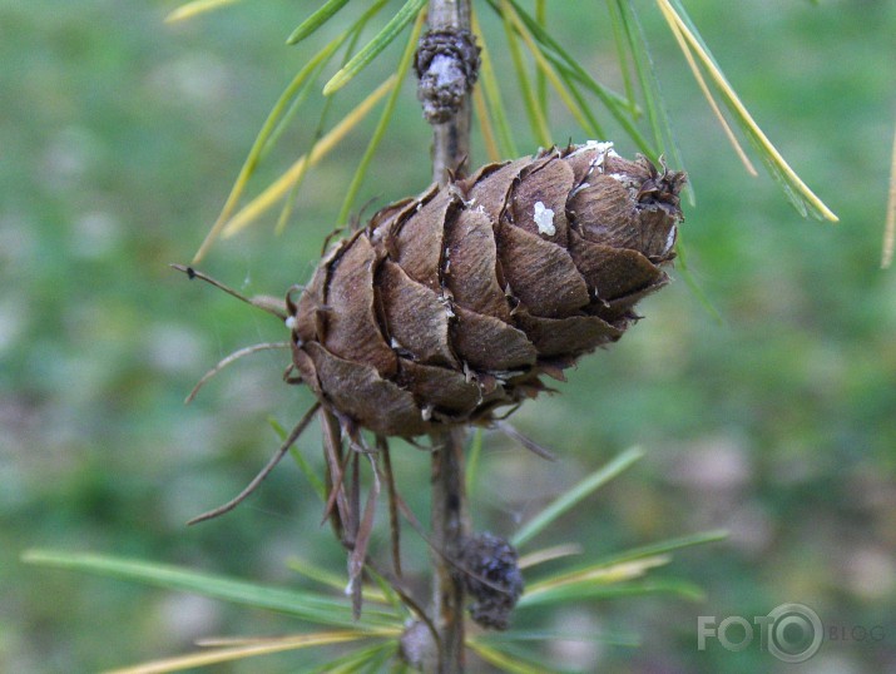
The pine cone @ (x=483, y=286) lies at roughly 0.100 meters from the camera.
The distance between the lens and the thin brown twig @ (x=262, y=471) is 0.107 meters.
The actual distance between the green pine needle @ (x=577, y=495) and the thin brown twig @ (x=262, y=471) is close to 0.035 meters.
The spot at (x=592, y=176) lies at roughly 0.098 meters from the camera.
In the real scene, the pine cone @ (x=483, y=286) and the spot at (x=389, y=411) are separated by 0.012 meters, point to point.
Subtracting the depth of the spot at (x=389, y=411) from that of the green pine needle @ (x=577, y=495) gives 0.026 meters.
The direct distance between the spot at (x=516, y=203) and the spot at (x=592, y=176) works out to 0.005 meters.
